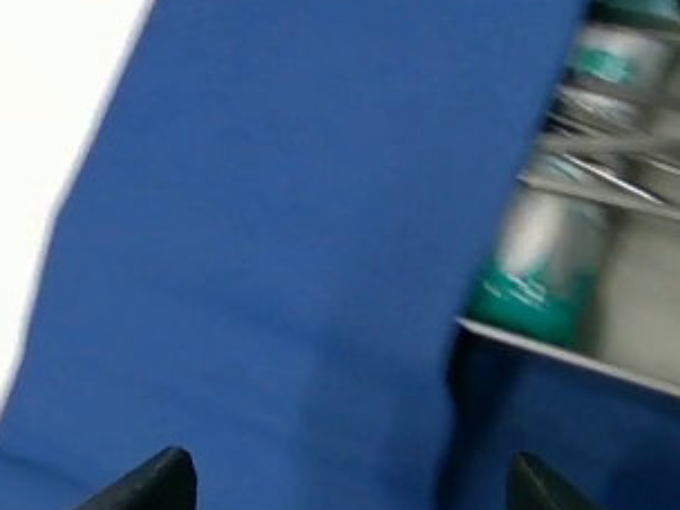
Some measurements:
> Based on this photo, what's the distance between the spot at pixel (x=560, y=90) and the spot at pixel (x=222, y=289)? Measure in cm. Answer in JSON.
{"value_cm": 9.1}
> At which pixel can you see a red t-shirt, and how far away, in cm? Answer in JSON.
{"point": null, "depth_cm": null}
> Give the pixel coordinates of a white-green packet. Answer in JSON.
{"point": [551, 249]}
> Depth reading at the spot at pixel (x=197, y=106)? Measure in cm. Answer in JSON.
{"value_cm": 22.9}
